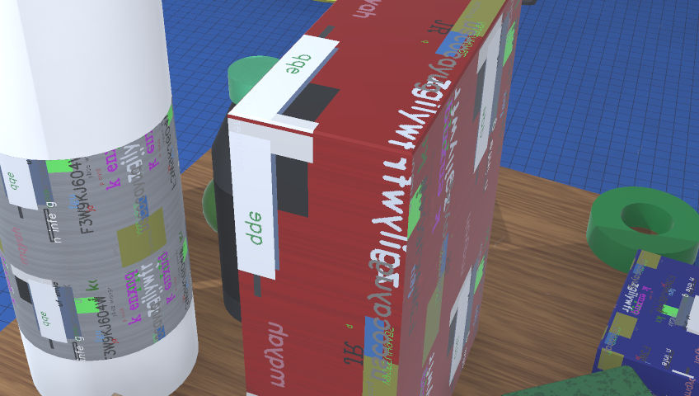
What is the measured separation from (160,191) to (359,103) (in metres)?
0.144

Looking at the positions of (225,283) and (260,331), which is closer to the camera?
(260,331)

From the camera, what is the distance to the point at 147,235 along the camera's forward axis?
0.428 meters

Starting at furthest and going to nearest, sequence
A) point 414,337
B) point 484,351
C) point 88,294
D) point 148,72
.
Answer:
1. point 484,351
2. point 88,294
3. point 148,72
4. point 414,337

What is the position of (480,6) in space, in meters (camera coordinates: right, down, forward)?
(0.051, -0.075, 0.375)

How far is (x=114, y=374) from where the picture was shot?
1.515 ft

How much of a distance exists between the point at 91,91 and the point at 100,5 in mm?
35

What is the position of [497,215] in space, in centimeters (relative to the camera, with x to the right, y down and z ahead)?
(9.6, 1.1, 61.7)

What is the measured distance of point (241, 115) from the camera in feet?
1.009

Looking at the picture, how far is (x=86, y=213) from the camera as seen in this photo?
15.90 inches

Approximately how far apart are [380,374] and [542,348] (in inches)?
7.71

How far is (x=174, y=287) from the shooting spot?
18.14 inches

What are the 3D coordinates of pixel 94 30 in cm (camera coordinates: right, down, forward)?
(-9.6, -6.3, 36.1)

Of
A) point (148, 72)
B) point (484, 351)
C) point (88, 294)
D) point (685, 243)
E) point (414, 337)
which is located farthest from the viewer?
point (685, 243)

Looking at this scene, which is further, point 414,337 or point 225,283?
point 225,283

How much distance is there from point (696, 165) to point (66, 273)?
1.467ft

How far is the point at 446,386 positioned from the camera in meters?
0.467

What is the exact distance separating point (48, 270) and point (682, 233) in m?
0.367

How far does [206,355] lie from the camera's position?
513mm

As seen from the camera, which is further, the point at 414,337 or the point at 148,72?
the point at 148,72

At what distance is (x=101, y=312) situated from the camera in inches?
17.21

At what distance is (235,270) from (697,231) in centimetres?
28.0

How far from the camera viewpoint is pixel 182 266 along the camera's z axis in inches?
18.31
